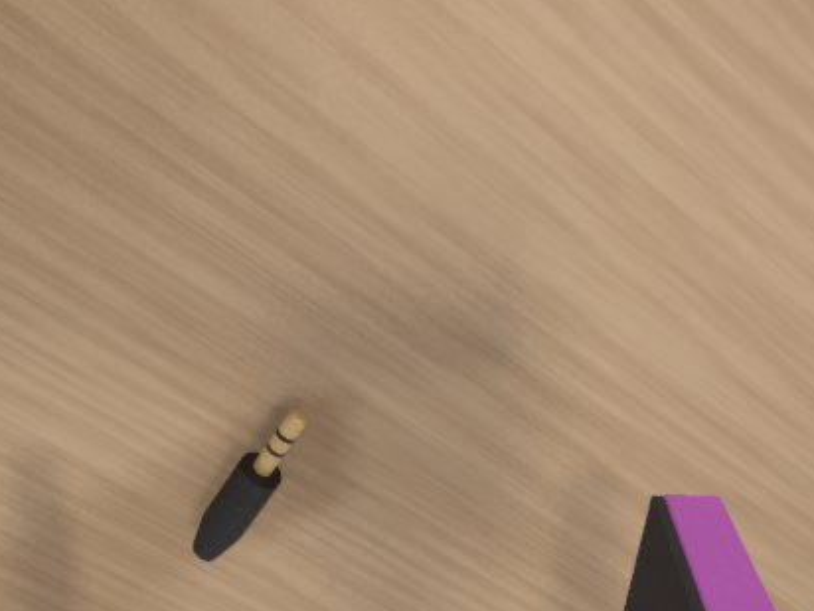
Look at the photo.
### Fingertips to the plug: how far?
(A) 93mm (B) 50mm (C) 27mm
B

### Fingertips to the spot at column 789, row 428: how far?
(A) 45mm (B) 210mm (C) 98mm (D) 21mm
C

